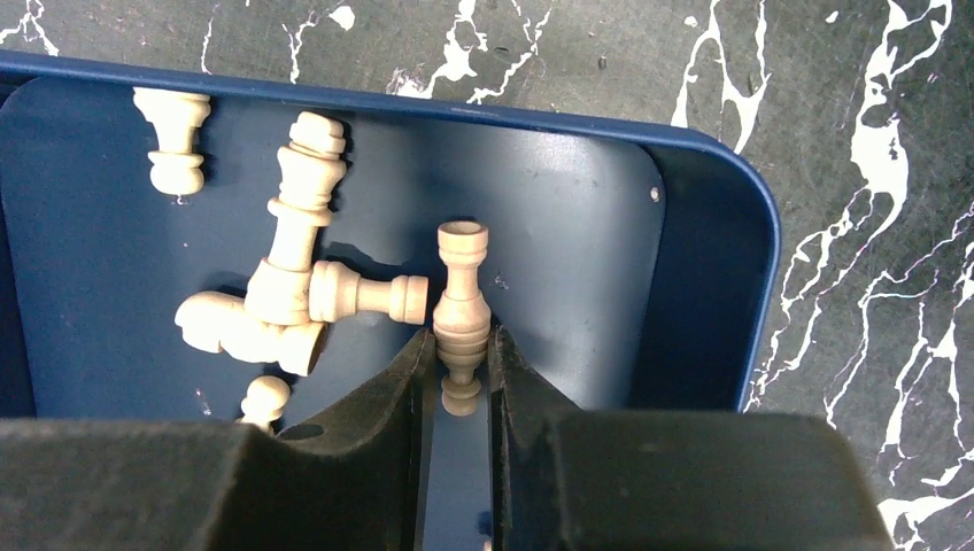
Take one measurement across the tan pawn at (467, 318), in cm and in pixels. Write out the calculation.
Physical size ≈ 1.6 cm
Edges: (433, 318), (489, 318)
Apparent size = 489 - 433 = 56 px
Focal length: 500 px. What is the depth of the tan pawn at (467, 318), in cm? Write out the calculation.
Depth = focal length · physical size / apparent size = 500 · 1.6 / 56 = 14.3 cm
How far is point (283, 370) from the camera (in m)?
0.152
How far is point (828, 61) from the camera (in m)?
0.137
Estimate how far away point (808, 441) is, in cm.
3.3
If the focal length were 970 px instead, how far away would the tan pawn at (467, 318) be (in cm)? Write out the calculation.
Depth = focal length · physical size / apparent size = 970 · 1.6 / 56 = 27.7 cm
